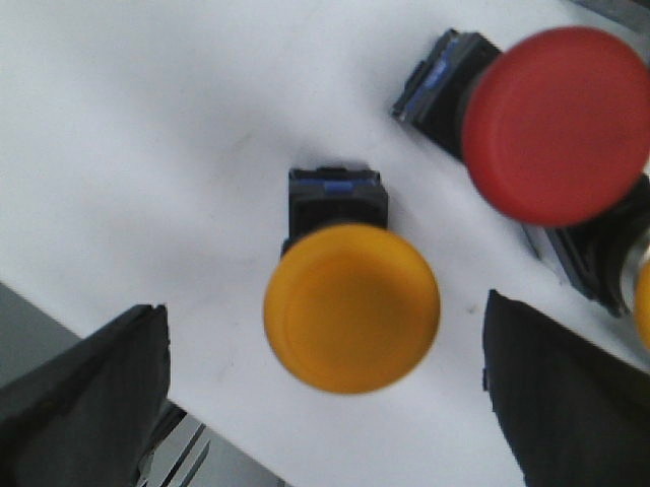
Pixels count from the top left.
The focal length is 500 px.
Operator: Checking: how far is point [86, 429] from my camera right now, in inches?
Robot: around 2.9 inches
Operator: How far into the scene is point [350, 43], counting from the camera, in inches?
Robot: around 6.4 inches
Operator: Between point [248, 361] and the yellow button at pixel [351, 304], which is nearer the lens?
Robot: the yellow button at pixel [351, 304]
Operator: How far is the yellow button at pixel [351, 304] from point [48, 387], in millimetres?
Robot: around 56 millimetres
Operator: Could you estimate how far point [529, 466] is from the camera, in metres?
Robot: around 0.089 metres
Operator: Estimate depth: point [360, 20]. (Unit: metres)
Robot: around 0.161 metres
